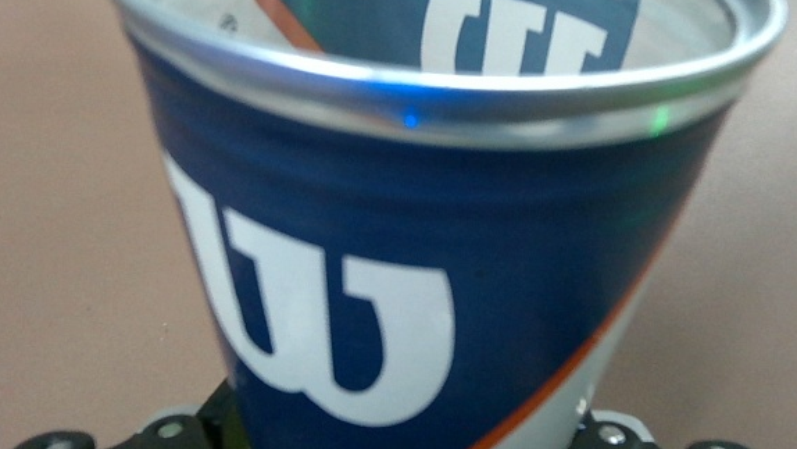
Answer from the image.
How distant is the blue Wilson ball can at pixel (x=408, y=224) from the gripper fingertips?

Roughly 108 millimeters

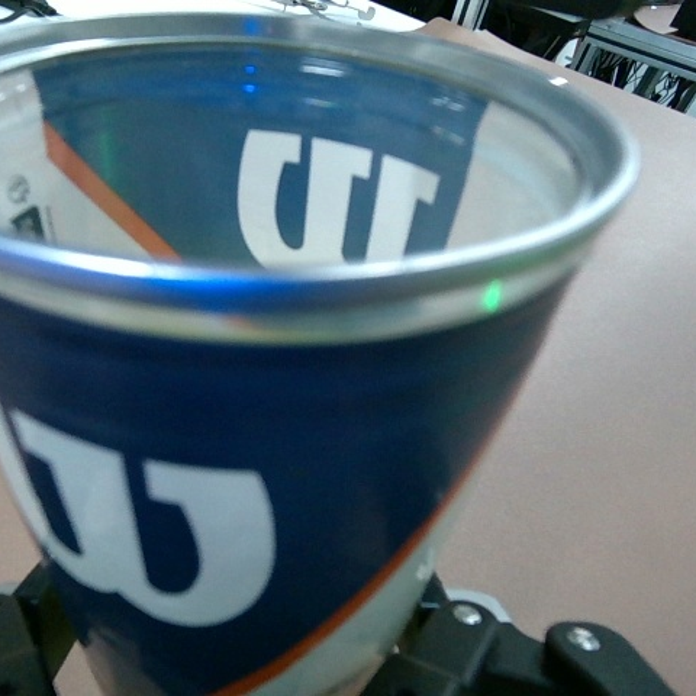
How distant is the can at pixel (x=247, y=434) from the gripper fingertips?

Roughly 111 millimeters

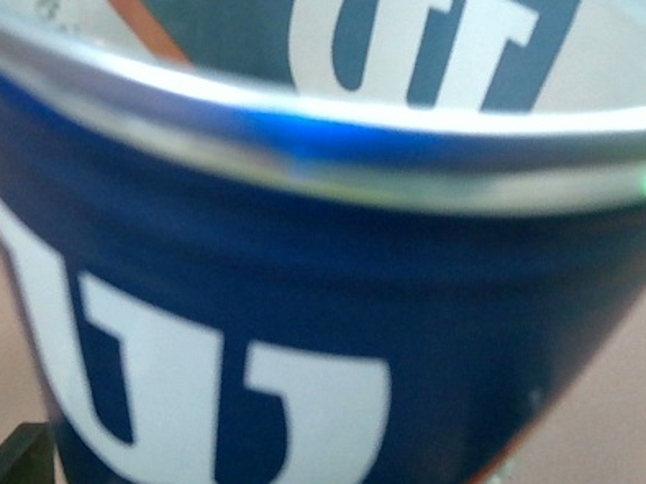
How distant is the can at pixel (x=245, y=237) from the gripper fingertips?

Roughly 110 millimeters

